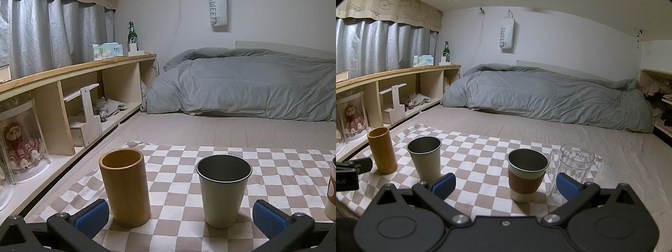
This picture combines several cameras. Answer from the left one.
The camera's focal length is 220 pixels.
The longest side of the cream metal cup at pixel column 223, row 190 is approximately 11.5 cm.
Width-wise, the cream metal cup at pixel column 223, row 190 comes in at 6.7 cm.
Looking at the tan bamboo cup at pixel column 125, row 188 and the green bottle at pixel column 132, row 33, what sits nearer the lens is the tan bamboo cup.
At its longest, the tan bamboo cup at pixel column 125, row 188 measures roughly 13.6 cm.
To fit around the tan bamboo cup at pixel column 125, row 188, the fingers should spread 6.7 cm.
